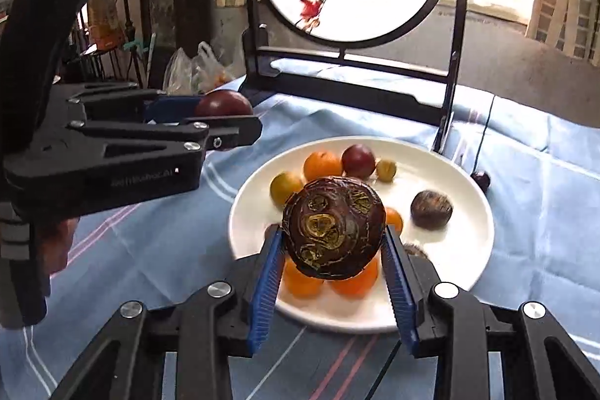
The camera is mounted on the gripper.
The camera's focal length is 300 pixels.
<question>Suppose a cable pulls the smooth orange fruit seen at (357, 286) and the wrinkled dark passion fruit seen at (333, 222) toward the lens at the same speed. Does the smooth orange fruit seen at (357, 286) arrive first?</question>
<answer>no</answer>
<question>Suppose we store range-from-camera for the wrinkled dark passion fruit seen at (333, 222) and the smooth orange fruit seen at (357, 286). Which gets the maximum of the two ranges, the wrinkled dark passion fruit seen at (333, 222) or the smooth orange fruit seen at (357, 286)?</question>
<answer>the smooth orange fruit</answer>
